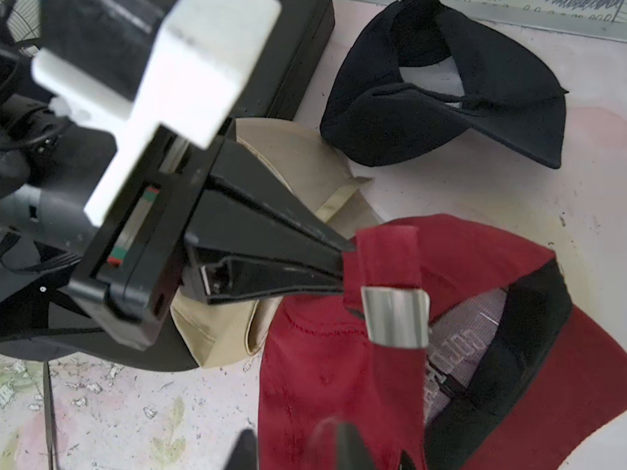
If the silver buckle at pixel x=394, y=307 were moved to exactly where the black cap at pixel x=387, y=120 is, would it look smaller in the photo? yes
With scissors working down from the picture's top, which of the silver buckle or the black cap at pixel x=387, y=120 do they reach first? the black cap
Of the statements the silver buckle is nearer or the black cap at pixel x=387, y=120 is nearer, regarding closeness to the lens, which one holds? the silver buckle is nearer
